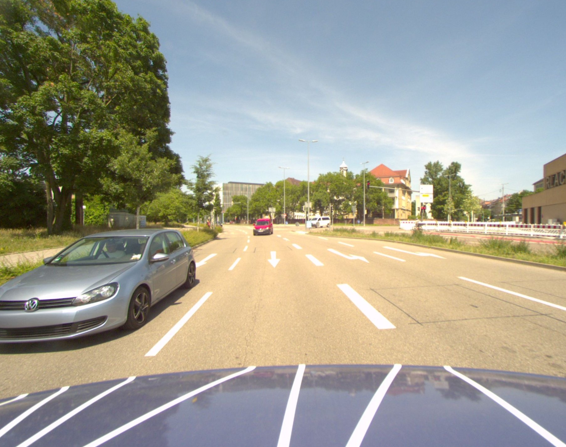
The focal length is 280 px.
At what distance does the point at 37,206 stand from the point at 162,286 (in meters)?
29.8

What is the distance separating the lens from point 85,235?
21.1 meters

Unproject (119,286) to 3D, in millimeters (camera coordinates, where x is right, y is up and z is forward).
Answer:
(-2297, -901, 4198)

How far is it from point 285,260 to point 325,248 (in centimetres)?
504

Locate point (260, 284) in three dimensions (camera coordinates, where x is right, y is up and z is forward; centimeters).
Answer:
(-59, -164, 767)

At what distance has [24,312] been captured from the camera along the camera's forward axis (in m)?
3.60

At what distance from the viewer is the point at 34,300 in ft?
12.4

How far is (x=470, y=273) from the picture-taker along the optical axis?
7962mm

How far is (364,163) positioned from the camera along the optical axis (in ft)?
176

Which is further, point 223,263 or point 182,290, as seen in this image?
point 223,263

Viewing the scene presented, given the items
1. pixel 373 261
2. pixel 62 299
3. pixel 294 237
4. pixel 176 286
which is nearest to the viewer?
pixel 62 299

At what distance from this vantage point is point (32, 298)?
386cm

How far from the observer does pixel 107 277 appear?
4.44 metres

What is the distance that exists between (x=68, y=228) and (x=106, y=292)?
26.8 metres

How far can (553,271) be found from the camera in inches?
286

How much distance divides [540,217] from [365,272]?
121ft

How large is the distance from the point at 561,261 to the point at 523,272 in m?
2.19

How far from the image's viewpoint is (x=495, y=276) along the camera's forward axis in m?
7.52

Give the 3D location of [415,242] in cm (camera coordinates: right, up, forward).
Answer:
(761, -107, 1568)

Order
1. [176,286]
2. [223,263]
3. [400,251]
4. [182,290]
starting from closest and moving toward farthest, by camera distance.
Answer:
[176,286] < [182,290] < [223,263] < [400,251]

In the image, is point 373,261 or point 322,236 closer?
point 373,261

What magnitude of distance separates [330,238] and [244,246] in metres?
8.31
